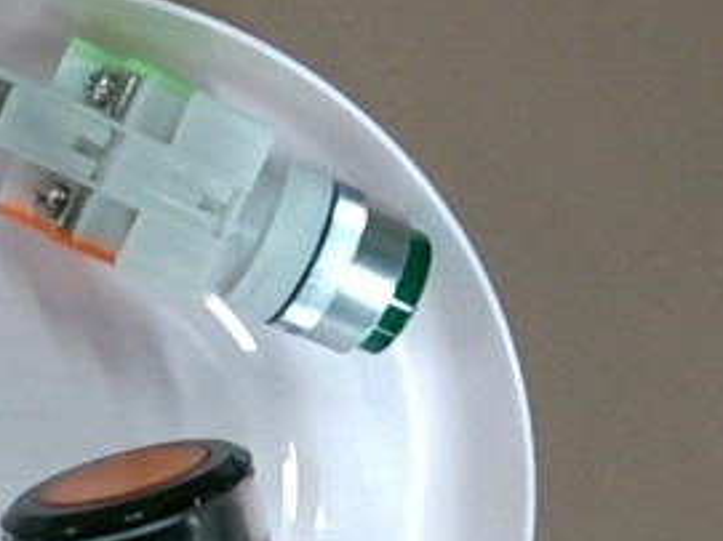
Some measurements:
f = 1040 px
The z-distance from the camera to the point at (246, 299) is 165 mm.
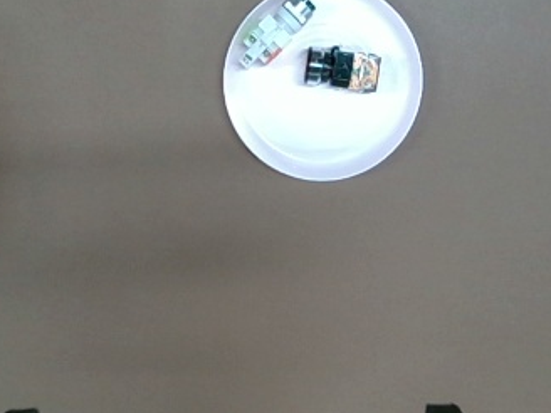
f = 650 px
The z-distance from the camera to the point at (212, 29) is 610 mm.
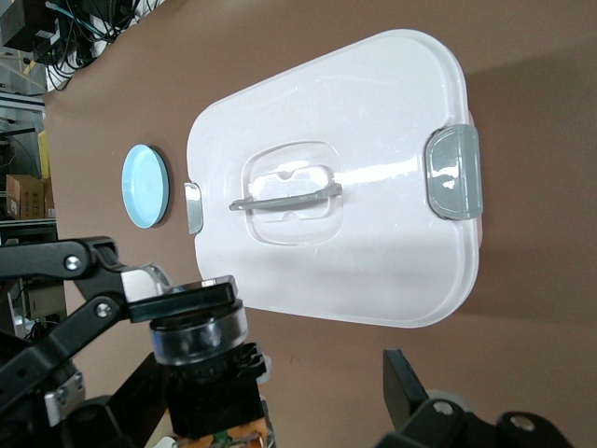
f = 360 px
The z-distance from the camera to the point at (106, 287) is 113 mm.
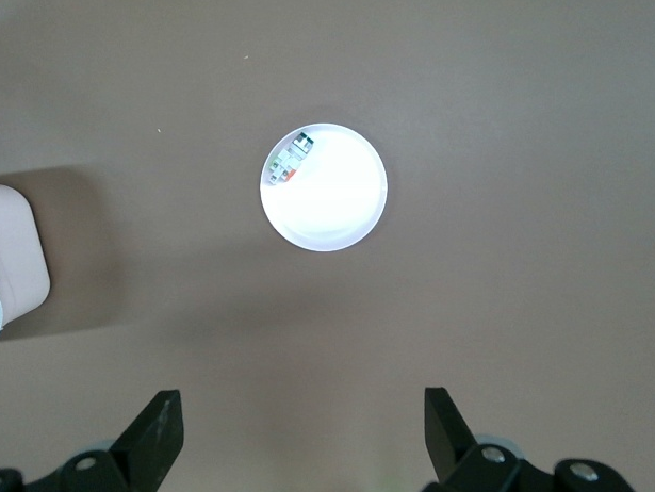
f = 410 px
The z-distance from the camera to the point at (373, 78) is 588 mm.
